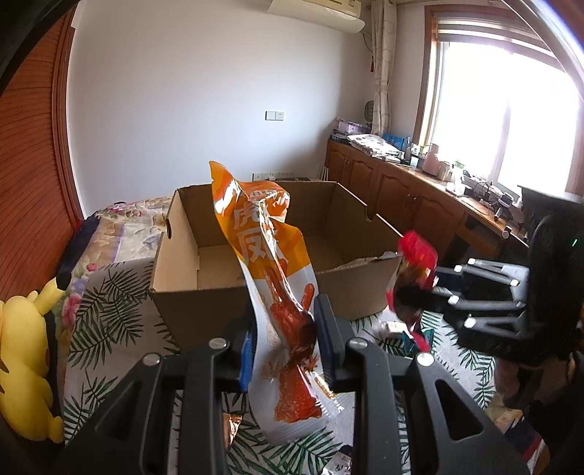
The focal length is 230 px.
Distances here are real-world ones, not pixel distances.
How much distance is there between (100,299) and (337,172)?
2104mm

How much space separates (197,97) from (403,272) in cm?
193.9

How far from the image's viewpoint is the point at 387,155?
1.521 m

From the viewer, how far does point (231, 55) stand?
1.304m

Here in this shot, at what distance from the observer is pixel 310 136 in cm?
200.9

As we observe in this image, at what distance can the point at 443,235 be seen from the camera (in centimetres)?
113.4

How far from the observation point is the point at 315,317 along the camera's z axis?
0.353 ft

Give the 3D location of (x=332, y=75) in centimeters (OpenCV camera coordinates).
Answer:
(40.4, -160.8, 168.7)

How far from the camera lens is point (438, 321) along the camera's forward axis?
0.307 meters

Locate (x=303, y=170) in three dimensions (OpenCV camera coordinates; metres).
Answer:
(0.139, -0.741, 2.211)

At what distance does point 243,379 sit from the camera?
0.217 feet

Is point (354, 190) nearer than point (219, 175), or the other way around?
point (219, 175)

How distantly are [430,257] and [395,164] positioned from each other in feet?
5.118

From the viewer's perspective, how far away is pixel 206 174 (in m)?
1.855

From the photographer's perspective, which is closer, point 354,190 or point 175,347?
point 175,347

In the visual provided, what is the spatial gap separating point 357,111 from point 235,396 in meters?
2.495

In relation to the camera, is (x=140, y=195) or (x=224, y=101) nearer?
(x=224, y=101)

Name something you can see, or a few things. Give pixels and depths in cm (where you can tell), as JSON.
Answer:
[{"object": "wooden cabinet", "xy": [402, 190], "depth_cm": 139.0}, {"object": "yellow plush toy", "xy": [25, 365]}, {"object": "leaf-print bedspread", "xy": [109, 318], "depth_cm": 24.0}, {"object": "open cardboard box", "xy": [190, 296], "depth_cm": 17.2}]
